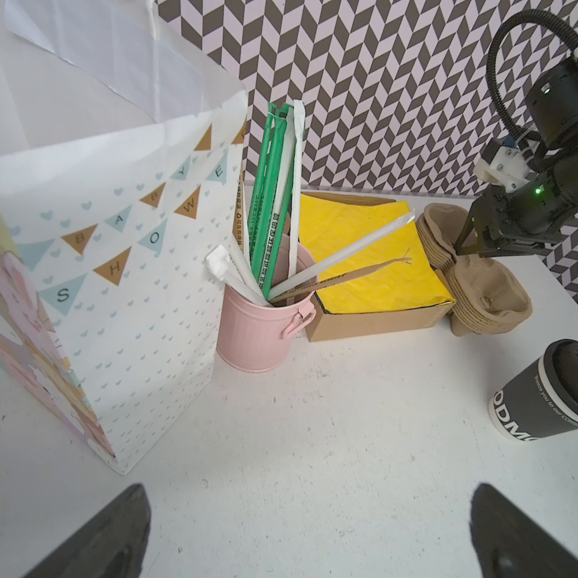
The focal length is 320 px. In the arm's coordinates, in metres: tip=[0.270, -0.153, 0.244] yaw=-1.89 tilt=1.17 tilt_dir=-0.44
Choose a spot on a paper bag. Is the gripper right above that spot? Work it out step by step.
Paper bag: pixel (57, 239)
Spot straight below the gripper: (228, 567)
Error right in the picture ≈ -0.086 m
Error up in the picture ≈ 0.064 m
Picture right, in the arm's axes = (cos(yaw), sin(yaw)) = (cos(-1.89), sin(-1.89)) = (-0.314, -0.949)
Picture up, in the arm's axes = (-sin(yaw), cos(yaw)) = (0.949, -0.314)
Move = error right · picture right + error up · picture up = -0.086 · (-0.314, -0.949) + 0.064 · (0.949, -0.314) = (0.088, 0.062) m
New position = tip + move = (0.270, -0.153) + (0.088, 0.062) = (0.358, -0.091) m
Distance to move = √(0.088² + 0.062²) = 0.108 m
Lined up (within 0.02 m)? 0.108 ≥ 0.02, so no
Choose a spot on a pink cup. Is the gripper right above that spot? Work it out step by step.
Pink cup: pixel (259, 330)
Spot straight below the gripper: (228, 567)
Error right in the picture ≈ 0.002 m
Error up in the picture ≈ 0.169 m
Picture right, in the arm's axes = (cos(yaw), sin(yaw)) = (cos(-1.89), sin(-1.89)) = (-0.314, -0.949)
Picture up, in the arm's axes = (-sin(yaw), cos(yaw)) = (0.949, -0.314)
Move = error right · picture right + error up · picture up = 0.002 · (-0.314, -0.949) + 0.169 · (0.949, -0.314) = (0.160, -0.055) m
New position = tip + move = (0.270, -0.153) + (0.160, -0.055) = (0.430, -0.208) m
Distance to move = √(0.160² + (-0.055)²) = 0.169 m
Lined up (within 0.02 m)? 0.169 ≥ 0.02, so no
